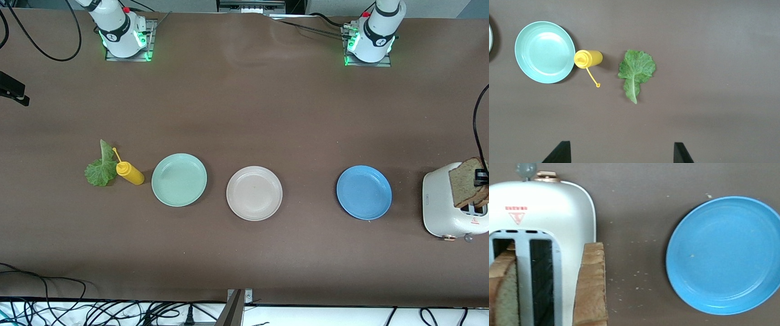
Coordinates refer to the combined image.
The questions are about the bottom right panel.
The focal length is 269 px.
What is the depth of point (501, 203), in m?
0.28
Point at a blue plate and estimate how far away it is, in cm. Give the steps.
Location: (730, 255)
Endpoints: (729, 196), (729, 314)
Size in the image = 314 - 196 = 118 px
Physical size ≈ 19.7 cm
Depth = focal length · physical size / size in the image = 269 · 19.7 / 118 = 44.9 cm
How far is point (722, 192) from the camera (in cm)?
42.9
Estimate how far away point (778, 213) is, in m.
0.43
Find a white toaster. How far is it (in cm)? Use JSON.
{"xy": [535, 216], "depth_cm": 28.3}
